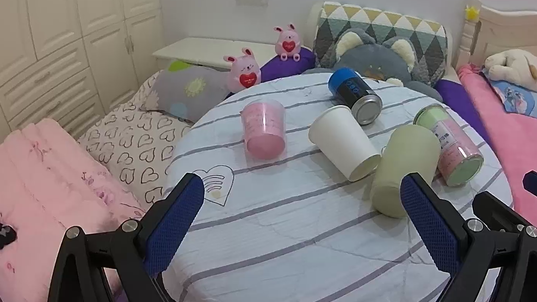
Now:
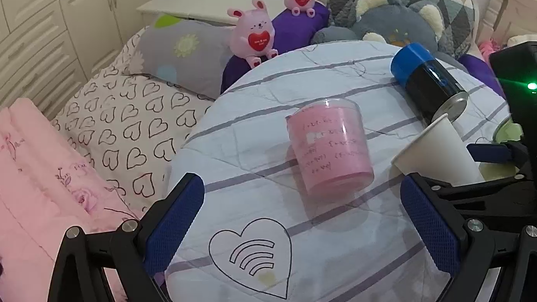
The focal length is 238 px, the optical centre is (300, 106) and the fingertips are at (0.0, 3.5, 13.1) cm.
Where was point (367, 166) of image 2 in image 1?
[279, 133]
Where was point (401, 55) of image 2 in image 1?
[333, 76]
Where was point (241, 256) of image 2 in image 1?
[204, 182]
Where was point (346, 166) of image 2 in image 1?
[262, 130]
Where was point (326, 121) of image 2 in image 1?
[257, 110]
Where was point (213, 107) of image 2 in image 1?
[205, 116]
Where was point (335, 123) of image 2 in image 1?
[261, 110]
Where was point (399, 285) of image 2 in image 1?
[297, 211]
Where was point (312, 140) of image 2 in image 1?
[248, 120]
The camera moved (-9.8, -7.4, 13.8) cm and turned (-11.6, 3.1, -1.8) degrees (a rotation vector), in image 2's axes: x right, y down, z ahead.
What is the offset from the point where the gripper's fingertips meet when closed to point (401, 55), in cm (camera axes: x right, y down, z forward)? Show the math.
Match in image 1: (333, 76)
Lens distortion: too large to triangulate
Estimated depth ≈ 30.1 cm
Right of the camera ≈ 13.8 cm
Down from the camera ≈ -7.0 cm
From the fingertips = (right, down, depth) − fingertips = (13.8, -7.0, 30.1) − (0.0, 3.5, 13.1) = (13.8, -10.5, 17.0) cm
Between the fingers? no
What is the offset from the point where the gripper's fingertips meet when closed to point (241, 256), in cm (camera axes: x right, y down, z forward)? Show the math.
Match in image 1: (204, 182)
Lens distortion: too large to triangulate
Estimated depth ≈ 14.8 cm
Right of the camera ≈ -4.4 cm
Down from the camera ≈ 11.2 cm
From the fingertips = (right, down, depth) − fingertips = (-4.4, 11.2, 14.8) − (0.0, 3.5, 13.1) = (-4.4, 7.7, 1.7) cm
Between the fingers? no
